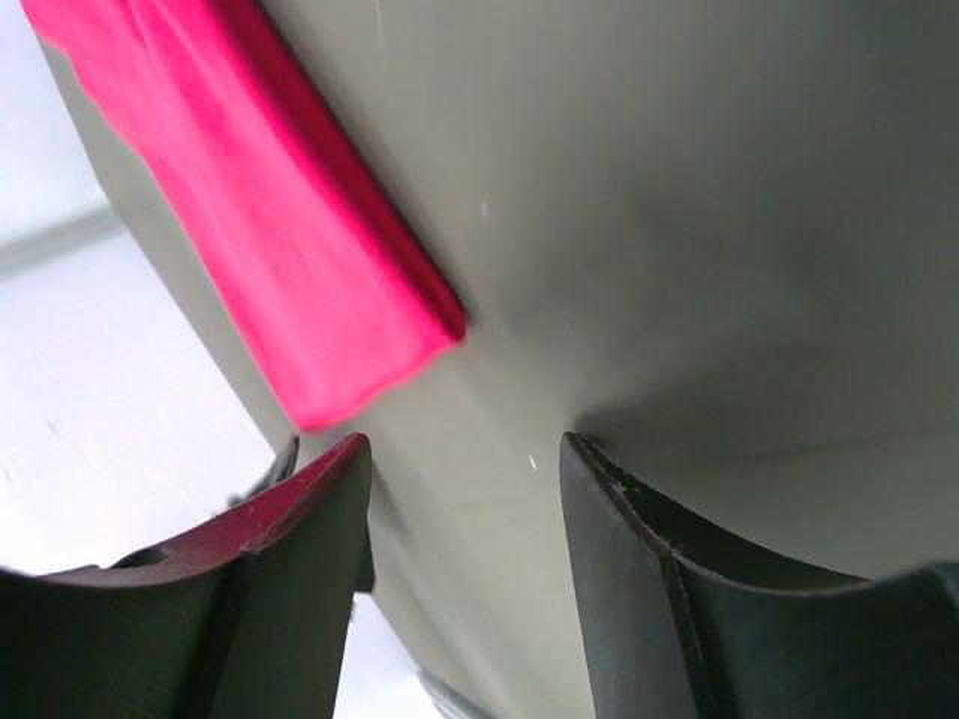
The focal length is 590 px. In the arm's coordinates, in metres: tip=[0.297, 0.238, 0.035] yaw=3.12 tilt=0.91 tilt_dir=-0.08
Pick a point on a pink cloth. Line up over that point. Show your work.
Pink cloth: at (334, 298)
Where the gripper would land: (530, 402)
Gap right in the picture ≈ -0.074 m
Gap up in the picture ≈ -0.004 m
Picture right, in the arm's axes = (cos(yaw), sin(yaw)) = (cos(3.12), sin(3.12)) = (-1.000, 0.022)
Picture up, in the arm's axes = (-sin(yaw), cos(yaw)) = (-0.022, -1.000)
Move = gap right × picture right + gap up × picture up = -0.074 × (-1.000, 0.022) + (-0.004) × (-0.022, -1.000) = (0.074, 0.002) m
New position = tip + move = (0.297, 0.238) + (0.074, 0.002) = (0.371, 0.240) m
Distance to move = √(0.074² + 0.002²) = 0.074 m
Lined up before moving (within 0.02 m)? 0.074 ≥ 0.02, so no
